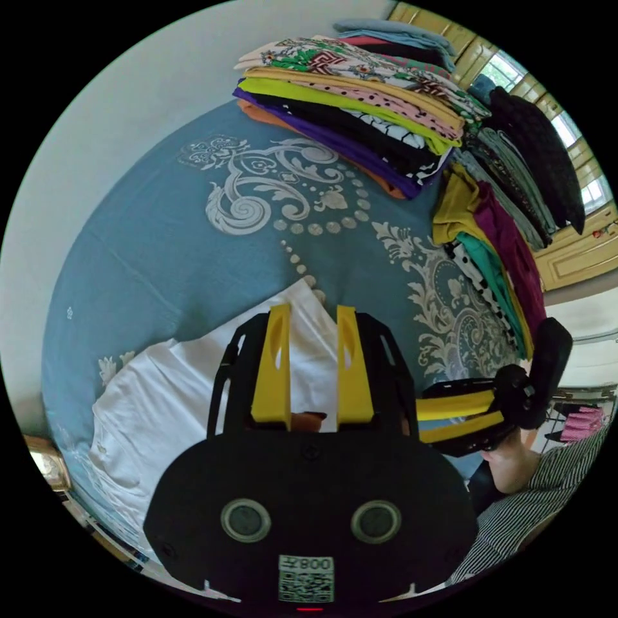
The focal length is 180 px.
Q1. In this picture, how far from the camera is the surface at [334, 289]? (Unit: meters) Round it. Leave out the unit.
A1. 0.27

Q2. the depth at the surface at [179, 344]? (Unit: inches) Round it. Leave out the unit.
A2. 9

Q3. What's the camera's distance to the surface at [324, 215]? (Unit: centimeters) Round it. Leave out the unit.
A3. 28

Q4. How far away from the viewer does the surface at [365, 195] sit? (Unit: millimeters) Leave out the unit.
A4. 300

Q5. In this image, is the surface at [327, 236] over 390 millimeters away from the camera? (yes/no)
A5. No.

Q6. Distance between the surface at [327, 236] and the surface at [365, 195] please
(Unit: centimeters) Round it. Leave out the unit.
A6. 13

